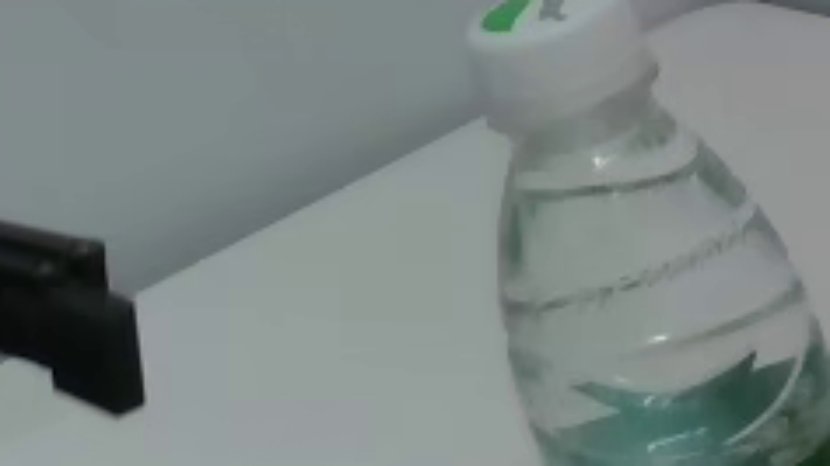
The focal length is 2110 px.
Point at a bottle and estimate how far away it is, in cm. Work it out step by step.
Pixel: (670, 369)
Endpoints: (545, 455), (824, 351)
Size in pixels = √((824 - 545)² + (455 - 351)²) = 298 px
Real size ≈ 5.7 cm
Depth = focal length · real size / size in pixels = 2110 · 5.7 / 298 = 40.4 cm
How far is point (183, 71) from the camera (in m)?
0.870
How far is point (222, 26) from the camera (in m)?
0.868
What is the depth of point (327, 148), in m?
0.894
